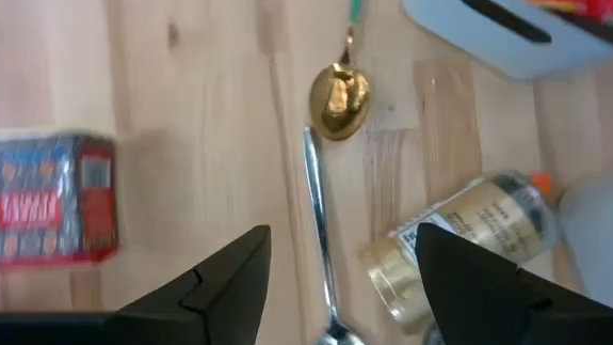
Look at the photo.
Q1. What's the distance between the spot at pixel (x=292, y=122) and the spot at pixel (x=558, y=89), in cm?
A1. ~19.6cm.

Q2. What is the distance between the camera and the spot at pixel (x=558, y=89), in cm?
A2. ~24.8cm.

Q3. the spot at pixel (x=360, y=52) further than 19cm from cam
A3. Yep.

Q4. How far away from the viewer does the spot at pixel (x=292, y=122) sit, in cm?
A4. ~25.0cm.

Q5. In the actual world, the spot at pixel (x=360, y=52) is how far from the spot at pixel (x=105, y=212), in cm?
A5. ~20.7cm.

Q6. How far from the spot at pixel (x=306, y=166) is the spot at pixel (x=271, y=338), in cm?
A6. ~12.6cm.

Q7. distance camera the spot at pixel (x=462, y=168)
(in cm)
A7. ~24.8cm.

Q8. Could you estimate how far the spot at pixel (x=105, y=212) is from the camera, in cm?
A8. ~22.9cm.

